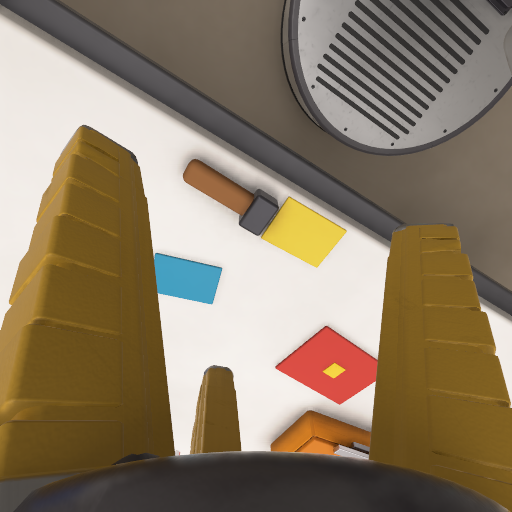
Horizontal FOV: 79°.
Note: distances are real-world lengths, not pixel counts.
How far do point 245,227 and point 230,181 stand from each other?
0.179ft

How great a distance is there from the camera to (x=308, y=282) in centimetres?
43.8

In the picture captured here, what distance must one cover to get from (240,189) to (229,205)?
0.072ft

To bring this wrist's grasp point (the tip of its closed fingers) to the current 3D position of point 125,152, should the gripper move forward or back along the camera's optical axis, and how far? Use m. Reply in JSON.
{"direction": "back", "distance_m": 0.033}

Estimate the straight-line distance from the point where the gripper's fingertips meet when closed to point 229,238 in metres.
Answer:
0.268

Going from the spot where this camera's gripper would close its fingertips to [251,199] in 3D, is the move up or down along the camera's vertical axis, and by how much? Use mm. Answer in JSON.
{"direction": "up", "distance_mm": 71}

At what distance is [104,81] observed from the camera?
310 mm

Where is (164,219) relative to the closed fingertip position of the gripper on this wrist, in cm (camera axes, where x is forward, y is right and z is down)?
(24.9, -11.1, -5.2)

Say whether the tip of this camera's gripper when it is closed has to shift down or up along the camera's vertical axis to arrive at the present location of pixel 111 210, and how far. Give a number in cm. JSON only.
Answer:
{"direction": "up", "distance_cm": 1.8}

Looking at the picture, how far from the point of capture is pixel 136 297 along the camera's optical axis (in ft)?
0.211

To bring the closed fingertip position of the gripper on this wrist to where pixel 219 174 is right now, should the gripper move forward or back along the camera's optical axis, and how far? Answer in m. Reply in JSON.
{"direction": "forward", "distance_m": 0.209}

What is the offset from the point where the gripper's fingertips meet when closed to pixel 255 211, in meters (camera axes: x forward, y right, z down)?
(0.217, 0.002, -0.057)

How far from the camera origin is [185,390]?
55.1cm

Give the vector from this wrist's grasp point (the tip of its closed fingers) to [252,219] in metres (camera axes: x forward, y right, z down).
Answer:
(0.221, -0.002, -0.049)

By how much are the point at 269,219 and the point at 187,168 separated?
4.17 inches

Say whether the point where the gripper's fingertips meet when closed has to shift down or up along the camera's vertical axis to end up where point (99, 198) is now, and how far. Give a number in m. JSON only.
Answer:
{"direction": "up", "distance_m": 0.021}

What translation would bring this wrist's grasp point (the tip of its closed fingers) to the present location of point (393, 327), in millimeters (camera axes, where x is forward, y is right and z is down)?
(-54, 39, 12)

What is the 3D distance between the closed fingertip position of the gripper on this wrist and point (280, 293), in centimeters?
31.7

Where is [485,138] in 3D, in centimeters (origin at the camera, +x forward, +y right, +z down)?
(103.7, 76.4, -39.1)

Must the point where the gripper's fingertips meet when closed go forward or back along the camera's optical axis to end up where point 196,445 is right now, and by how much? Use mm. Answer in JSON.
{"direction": "back", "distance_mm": 21}
